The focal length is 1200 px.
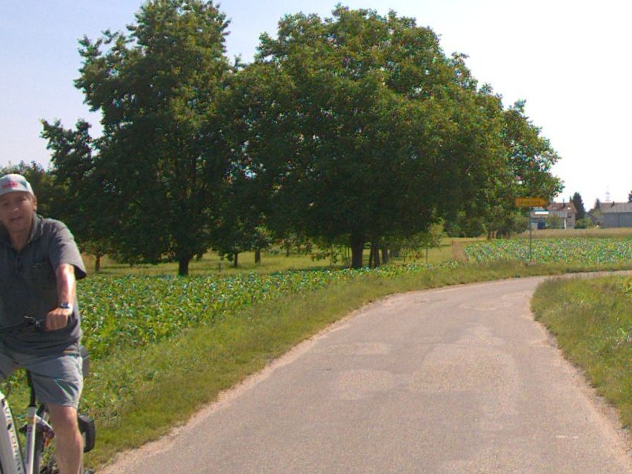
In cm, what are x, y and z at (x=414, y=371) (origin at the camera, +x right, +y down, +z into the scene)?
(108, 141, 1313)

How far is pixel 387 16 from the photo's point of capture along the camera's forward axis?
61.4 metres

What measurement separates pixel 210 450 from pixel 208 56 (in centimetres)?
5146

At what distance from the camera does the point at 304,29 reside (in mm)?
60769

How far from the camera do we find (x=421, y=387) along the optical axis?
463 inches

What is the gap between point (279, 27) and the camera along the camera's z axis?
200 feet

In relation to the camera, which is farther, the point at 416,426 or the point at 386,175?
the point at 386,175

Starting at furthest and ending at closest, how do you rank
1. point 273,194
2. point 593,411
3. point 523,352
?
point 273,194 > point 523,352 > point 593,411

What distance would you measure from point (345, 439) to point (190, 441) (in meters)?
1.34

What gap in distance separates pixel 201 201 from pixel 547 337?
42.3m

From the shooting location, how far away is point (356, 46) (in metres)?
57.0

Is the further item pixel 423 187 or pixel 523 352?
pixel 423 187

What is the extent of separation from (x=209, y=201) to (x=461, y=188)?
43.3 ft

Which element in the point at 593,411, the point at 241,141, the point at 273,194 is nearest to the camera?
the point at 593,411

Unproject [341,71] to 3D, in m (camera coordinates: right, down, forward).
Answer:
(1.17, -7.43, 56.61)

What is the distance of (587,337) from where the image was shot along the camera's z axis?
1539cm

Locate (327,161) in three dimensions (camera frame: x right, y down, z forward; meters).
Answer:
(0.51, -3.18, 53.59)

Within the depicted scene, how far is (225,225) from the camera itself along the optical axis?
5961 centimetres

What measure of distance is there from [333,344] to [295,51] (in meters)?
44.3

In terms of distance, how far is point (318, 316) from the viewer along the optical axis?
21.6 metres

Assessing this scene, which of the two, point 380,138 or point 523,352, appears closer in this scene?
point 523,352

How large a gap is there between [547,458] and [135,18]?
187ft

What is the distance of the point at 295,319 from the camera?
1993 centimetres
